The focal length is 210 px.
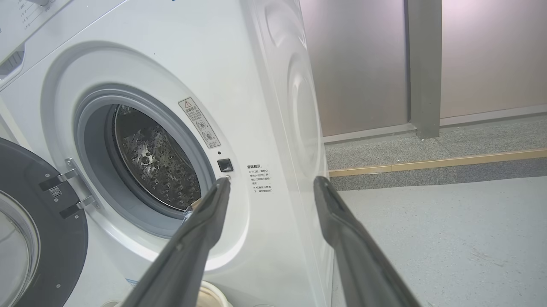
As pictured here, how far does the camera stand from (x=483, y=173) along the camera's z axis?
806mm

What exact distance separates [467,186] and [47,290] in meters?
1.345

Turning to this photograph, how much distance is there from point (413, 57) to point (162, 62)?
110.7cm

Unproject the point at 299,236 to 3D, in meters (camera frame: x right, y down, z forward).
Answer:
(0.045, 0.137, 0.341)

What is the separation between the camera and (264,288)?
1.363 ft

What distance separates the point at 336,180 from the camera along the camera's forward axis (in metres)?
0.967

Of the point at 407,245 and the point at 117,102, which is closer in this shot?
the point at 117,102

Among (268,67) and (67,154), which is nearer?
(268,67)

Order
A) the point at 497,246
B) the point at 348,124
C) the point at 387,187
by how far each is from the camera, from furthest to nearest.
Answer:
1. the point at 348,124
2. the point at 387,187
3. the point at 497,246

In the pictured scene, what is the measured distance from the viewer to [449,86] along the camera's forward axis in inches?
37.69

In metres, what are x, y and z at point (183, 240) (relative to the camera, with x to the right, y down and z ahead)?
(-0.029, 0.029, 0.070)

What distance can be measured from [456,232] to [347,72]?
829mm

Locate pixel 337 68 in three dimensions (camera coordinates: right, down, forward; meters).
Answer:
(0.343, -0.441, 1.092)

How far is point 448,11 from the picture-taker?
840 millimetres

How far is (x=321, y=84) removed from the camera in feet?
3.720

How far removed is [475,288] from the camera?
0.491m

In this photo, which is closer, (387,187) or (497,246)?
(497,246)

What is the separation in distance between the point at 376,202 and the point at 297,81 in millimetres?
694

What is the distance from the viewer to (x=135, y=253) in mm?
522

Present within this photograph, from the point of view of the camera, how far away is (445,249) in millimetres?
609

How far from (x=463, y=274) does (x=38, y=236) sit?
1.011m

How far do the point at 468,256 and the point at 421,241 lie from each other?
0.397ft

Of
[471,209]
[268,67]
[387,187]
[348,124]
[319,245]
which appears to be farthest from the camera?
[348,124]
